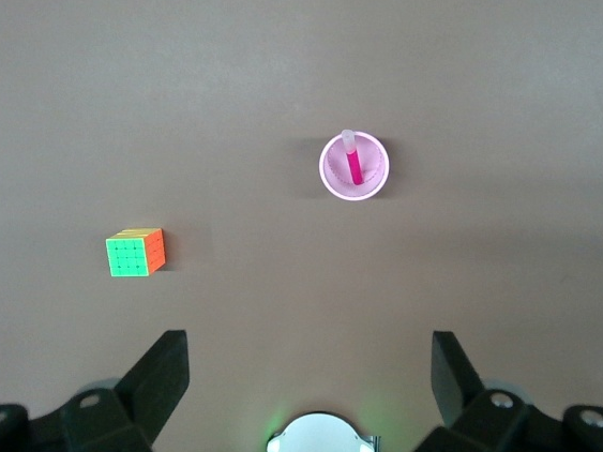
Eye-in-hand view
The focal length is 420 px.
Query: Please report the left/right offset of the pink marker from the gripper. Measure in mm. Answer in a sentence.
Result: Measured sideways from the fingers, the position of the pink marker is 26 millimeters to the right.
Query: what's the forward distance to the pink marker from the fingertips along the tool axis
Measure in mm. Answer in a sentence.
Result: The fingertips would draw level with the pink marker after a forward move of 375 millimeters.
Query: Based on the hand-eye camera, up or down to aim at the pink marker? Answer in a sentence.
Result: As shown by the wrist cam, the gripper reaches the pink marker in aim by moving up.
